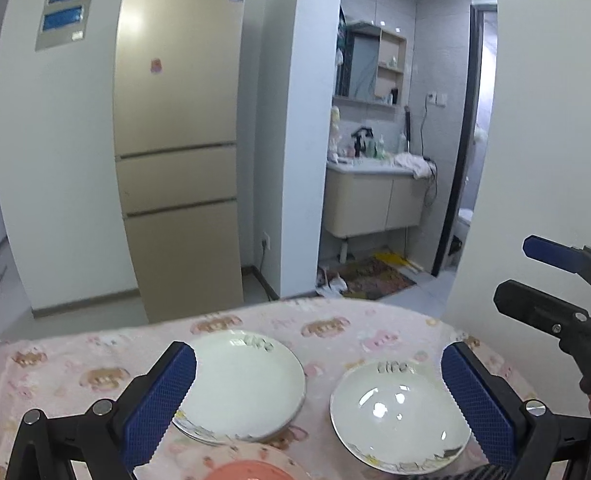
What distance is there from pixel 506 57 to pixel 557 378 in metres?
0.649

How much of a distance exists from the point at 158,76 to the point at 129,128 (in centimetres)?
23.1

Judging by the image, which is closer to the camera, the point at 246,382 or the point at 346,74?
the point at 246,382

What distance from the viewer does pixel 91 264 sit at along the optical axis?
1.568 m

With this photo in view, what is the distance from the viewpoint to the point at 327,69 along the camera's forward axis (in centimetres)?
129.9

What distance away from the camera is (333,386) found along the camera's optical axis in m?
0.409

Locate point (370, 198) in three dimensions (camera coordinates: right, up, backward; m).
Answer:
(0.444, 0.252, -1.729)

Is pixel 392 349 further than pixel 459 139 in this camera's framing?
No

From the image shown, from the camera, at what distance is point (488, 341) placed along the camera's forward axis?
53.7 centimetres

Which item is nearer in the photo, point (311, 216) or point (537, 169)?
point (537, 169)

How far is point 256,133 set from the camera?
5.653 ft

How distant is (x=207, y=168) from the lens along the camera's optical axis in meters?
1.199

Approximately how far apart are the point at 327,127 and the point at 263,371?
4.230 ft

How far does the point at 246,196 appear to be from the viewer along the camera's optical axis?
6.245ft

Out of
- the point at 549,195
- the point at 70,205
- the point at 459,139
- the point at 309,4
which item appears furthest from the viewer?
the point at 459,139

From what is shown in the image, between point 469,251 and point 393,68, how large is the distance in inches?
72.16

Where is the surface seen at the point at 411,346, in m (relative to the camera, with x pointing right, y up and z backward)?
(0.210, -0.195, -0.489)

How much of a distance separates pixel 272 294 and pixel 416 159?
1317 mm

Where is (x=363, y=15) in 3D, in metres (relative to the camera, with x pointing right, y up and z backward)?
(0.443, 1.616, -1.629)

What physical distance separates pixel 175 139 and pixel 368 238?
178.7 cm

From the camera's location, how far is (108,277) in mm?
1657

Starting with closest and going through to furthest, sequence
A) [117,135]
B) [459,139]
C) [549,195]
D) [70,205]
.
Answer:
[549,195] < [117,135] < [70,205] < [459,139]

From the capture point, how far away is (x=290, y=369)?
40.6 centimetres
